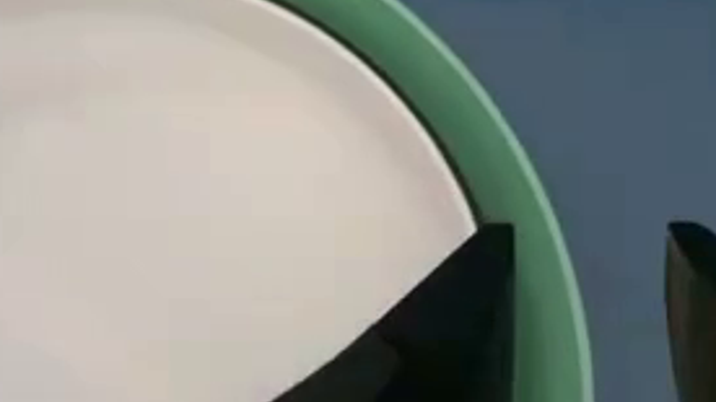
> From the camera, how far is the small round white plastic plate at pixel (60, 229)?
235 millimetres
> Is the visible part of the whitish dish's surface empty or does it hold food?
empty
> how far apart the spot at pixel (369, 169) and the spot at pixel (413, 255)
26 millimetres
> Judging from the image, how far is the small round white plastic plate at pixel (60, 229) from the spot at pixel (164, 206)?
26 millimetres
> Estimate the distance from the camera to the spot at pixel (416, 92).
224 millimetres
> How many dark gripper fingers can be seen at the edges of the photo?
two
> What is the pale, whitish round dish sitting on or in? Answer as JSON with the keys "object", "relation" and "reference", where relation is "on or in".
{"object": "whitish round dish", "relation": "on or in", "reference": "green round dish"}
